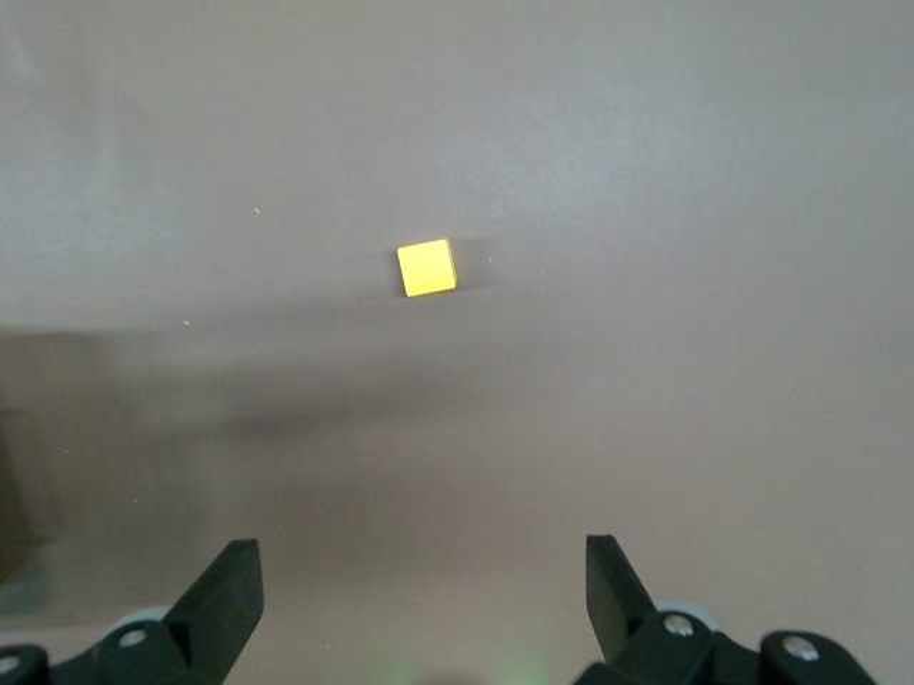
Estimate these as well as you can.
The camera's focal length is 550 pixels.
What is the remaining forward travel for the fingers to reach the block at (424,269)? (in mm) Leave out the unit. 403
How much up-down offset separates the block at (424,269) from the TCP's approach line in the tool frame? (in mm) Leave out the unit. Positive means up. 90
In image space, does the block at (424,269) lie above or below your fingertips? above
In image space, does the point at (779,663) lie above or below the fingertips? below
